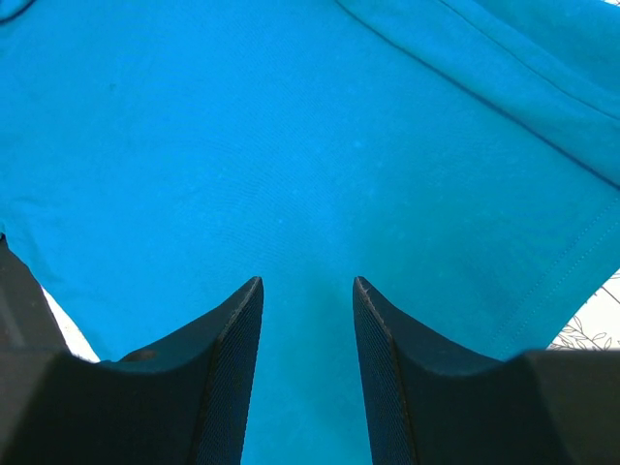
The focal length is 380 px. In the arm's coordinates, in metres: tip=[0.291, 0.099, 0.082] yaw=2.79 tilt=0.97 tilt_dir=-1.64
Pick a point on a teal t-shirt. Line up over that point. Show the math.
Teal t-shirt: at (422, 147)
Going straight down, the gripper lands at: (356, 276)
Gap right in the image ≈ 0.037 m
Gap up in the image ≈ 0.068 m
Image right, in the arm's axes = (cos(yaw), sin(yaw)) = (cos(2.79), sin(2.79)) = (-0.939, 0.344)
Image up, in the arm's axes = (-sin(yaw), cos(yaw)) = (-0.344, -0.939)
Move = gap right · image right + gap up · image up = 0.037 · (-0.939, 0.344) + 0.068 · (-0.344, -0.939) = (-0.058, -0.051) m
Goal = tip + move = (0.291, 0.099) + (-0.058, -0.051) = (0.233, 0.048) m
Length of the move = √((-0.058)² + (-0.051)²) = 0.077 m
Lined up before moving (within 0.02 m)? 0.077 ≥ 0.02, so no
